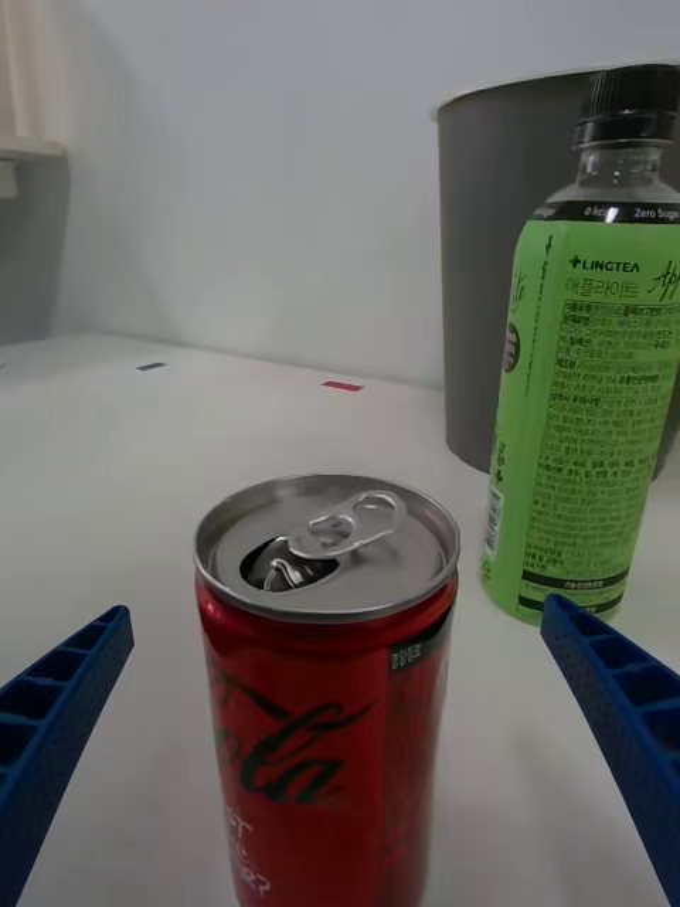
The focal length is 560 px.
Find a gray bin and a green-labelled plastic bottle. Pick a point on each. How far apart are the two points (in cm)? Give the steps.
Gray bin: at (492, 159), depth ≈ 30.0 cm
Green-labelled plastic bottle: at (591, 357), depth ≈ 18.8 cm
Gap in the image plane ≈ 12.8 cm
Depth gap = 30.0 − 18.8 = 11.2 cm
Total distance = √(gap in the image plane² + depth gap²) = √(12.8² + 11.2²) = 17.0 cm
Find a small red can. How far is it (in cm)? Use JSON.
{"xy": [326, 638], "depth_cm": 8.9}
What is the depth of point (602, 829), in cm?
15.8
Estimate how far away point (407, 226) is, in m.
0.532
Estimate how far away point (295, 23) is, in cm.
52.8
